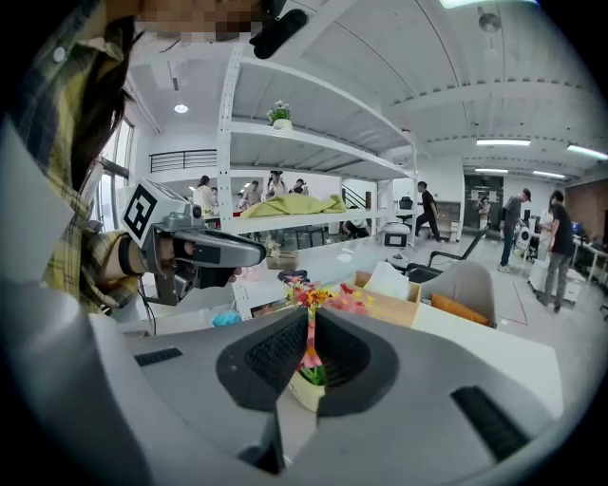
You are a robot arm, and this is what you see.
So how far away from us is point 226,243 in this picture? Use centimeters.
15.1 centimeters
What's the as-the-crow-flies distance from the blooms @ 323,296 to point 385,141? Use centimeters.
191.5 centimeters
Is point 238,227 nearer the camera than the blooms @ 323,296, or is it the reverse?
the blooms @ 323,296
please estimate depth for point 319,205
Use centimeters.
79.8 centimeters
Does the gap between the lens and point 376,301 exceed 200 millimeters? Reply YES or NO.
YES
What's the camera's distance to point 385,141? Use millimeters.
1364 millimeters
